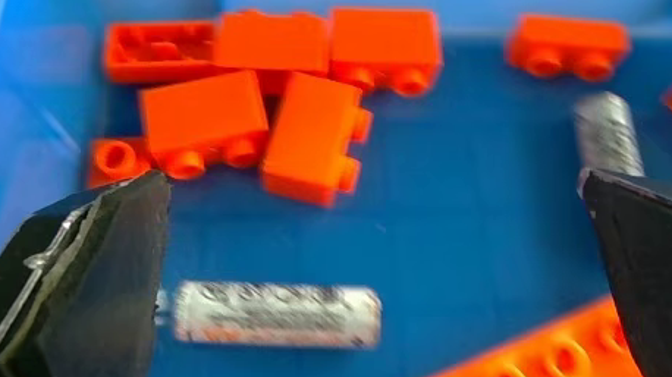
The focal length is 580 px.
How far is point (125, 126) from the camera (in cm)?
16.2
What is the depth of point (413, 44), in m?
0.16
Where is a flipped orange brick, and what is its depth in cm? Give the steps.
Location: (307, 166)
Edge pixels: (301, 200), (334, 81)
Span in the image = √((334 − 301)² + (200 − 81)²) = 123 px
Actual span ≈ 3.3 cm
Distance = focal length × actual span / span in the image = 580 × 3.3 / 123 = 15.6 cm
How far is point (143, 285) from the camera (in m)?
0.08
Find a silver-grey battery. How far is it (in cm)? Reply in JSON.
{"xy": [606, 140], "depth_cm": 15.6}
